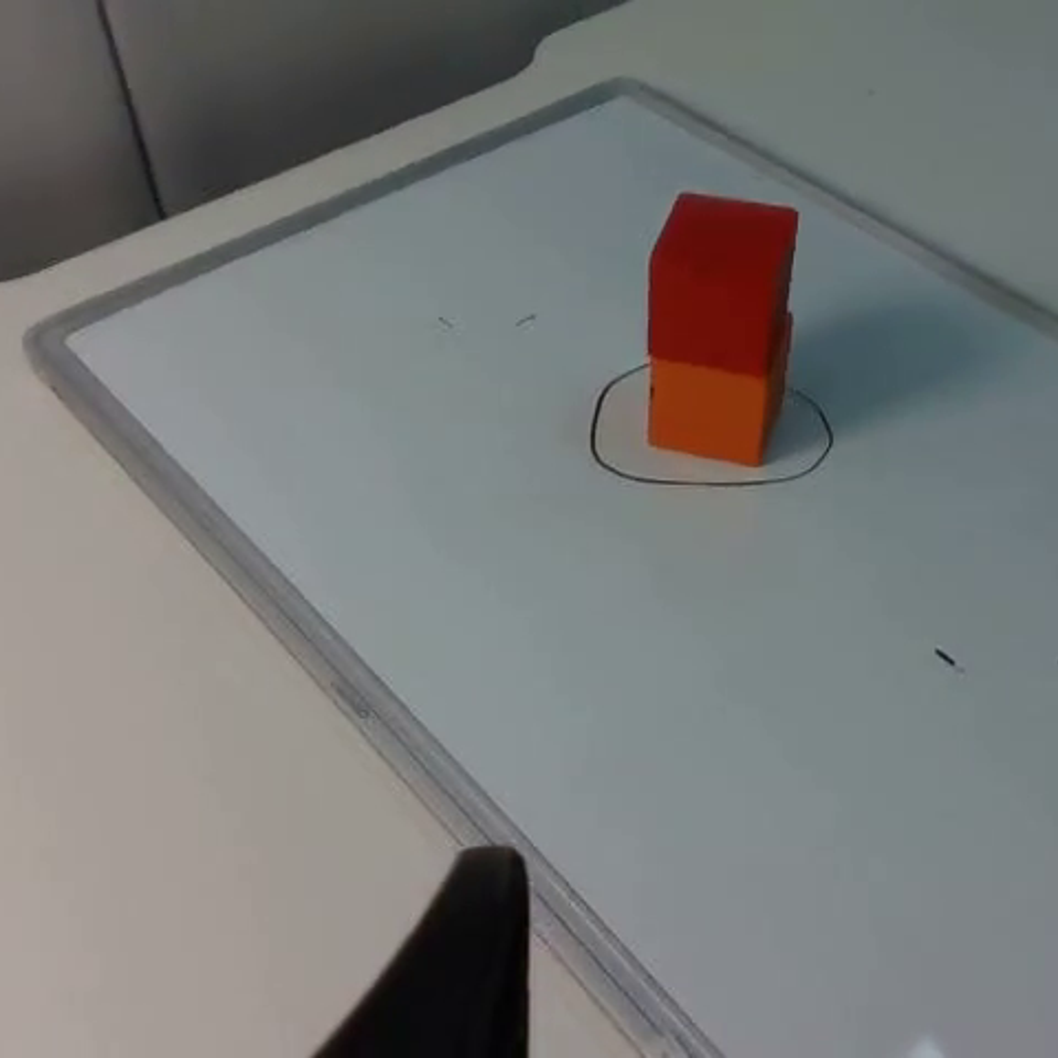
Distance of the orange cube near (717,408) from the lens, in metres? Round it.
Roughly 0.57 m from the viewpoint.
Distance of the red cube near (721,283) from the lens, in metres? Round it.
Roughly 0.53 m from the viewpoint.
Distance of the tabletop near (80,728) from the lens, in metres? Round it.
Roughly 0.51 m from the viewpoint.
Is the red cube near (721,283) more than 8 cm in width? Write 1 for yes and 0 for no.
0
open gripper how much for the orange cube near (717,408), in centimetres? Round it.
Probably around 6 cm.
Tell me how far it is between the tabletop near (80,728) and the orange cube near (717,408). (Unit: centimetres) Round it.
roughly 28 cm
